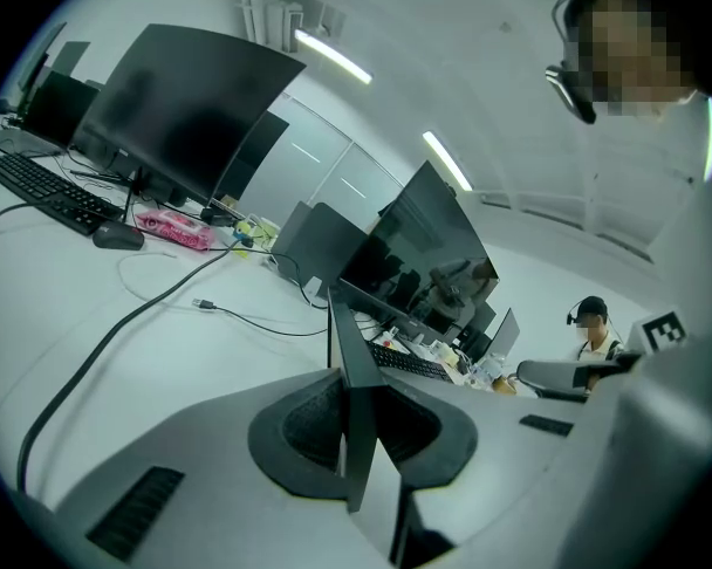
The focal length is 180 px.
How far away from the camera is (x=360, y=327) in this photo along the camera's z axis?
0.520 meters

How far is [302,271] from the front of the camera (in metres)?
0.506

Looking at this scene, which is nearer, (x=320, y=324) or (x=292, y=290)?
(x=320, y=324)

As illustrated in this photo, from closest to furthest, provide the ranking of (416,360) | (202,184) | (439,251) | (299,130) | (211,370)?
(211,370) < (202,184) < (439,251) < (416,360) < (299,130)

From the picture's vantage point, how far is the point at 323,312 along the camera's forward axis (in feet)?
1.578

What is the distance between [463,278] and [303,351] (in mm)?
535

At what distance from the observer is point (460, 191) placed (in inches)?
124.96

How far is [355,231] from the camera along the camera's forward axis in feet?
1.657

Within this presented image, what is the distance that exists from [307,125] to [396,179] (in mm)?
1680

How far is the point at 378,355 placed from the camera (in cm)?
39.6

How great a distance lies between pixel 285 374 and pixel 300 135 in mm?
3073

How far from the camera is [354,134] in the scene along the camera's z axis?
2.284 metres

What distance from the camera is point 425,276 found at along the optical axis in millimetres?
483

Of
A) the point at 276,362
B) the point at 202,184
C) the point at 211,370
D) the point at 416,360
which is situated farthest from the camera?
the point at 416,360

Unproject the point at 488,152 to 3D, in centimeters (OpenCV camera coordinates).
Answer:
(216.0, -212.7, 205.7)

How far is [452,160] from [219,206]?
112.65 inches

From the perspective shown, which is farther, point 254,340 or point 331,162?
point 331,162

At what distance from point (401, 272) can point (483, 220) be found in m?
4.008

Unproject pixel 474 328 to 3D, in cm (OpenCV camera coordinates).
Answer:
(93.5, 34.6, 122.2)

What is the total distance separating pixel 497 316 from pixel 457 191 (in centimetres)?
259.2

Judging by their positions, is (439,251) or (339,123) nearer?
(439,251)

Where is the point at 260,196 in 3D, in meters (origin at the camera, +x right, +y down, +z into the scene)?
(-1.415, -1.319, 2.267)

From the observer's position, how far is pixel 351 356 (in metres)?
0.099
